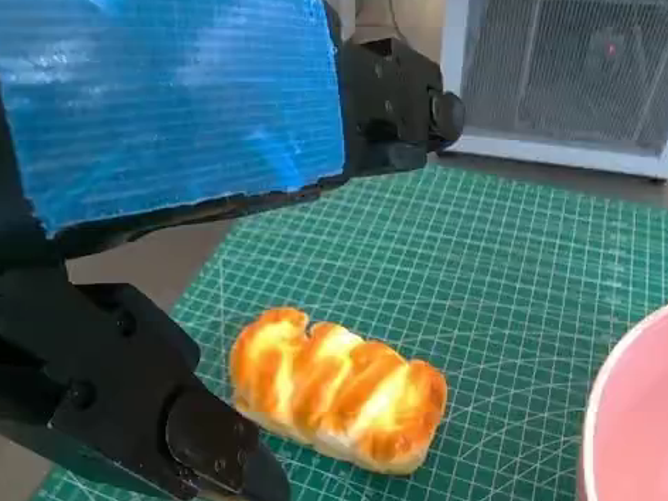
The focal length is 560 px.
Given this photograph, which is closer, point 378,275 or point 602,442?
point 602,442

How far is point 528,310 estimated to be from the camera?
1.099 ft

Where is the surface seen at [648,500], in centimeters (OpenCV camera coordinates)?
(14.2, 11.3, 23.9)

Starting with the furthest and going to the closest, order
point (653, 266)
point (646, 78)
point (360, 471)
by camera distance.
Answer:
point (646, 78), point (653, 266), point (360, 471)

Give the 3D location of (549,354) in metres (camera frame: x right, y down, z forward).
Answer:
(0.124, 0.060, 0.312)

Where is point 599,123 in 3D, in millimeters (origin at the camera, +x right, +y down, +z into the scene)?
(652, -311, 1358)

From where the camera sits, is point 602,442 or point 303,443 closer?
point 602,442

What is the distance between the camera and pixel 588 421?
0.17 meters

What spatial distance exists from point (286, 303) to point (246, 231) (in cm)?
7.5

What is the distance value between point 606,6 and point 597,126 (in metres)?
0.29

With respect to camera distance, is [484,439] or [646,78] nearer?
[484,439]

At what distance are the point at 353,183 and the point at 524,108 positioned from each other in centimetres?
115.5

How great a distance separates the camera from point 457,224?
0.39 m

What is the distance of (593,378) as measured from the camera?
29.9 centimetres

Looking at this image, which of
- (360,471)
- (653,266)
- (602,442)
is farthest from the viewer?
(653,266)

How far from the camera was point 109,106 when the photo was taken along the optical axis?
59 mm

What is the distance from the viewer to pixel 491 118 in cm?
149.6

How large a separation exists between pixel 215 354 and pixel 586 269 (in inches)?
9.46

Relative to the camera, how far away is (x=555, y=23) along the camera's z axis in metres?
1.25

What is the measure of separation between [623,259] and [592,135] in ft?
3.82

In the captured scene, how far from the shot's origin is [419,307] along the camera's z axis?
341 mm

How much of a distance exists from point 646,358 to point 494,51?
130.5 centimetres

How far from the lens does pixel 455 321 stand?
33.3cm
